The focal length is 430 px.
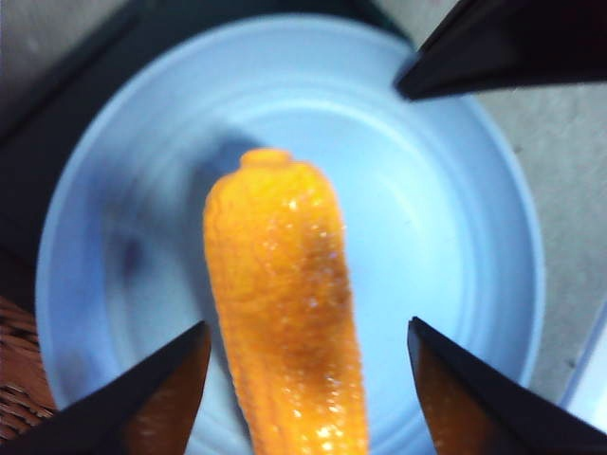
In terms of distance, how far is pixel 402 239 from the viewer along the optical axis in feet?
0.831

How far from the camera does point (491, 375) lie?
8.8 centimetres

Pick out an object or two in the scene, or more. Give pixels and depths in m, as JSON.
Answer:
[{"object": "light-blue plate", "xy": [446, 236], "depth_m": 0.274}, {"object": "yellow-orange corn", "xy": [285, 304], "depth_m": 0.152}]

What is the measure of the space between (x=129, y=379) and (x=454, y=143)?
0.215 metres

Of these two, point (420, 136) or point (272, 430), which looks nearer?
point (272, 430)

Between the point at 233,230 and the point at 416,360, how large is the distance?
0.074m

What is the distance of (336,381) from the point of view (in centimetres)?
15.6

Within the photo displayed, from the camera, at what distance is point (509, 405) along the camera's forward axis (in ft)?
0.255

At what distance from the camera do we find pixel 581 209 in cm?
34.8

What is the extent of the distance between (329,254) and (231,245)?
36 mm

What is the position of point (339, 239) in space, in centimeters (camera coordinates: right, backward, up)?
(1.1, -16.1, -0.4)

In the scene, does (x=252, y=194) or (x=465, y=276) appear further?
(x=465, y=276)

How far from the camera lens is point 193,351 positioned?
10.6cm

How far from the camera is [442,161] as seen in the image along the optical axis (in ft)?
0.823

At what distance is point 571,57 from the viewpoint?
13.5 centimetres

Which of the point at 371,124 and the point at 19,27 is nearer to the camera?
the point at 371,124

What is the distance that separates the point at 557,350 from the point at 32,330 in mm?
329

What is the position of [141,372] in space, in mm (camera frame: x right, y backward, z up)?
(-36, -92, -31)
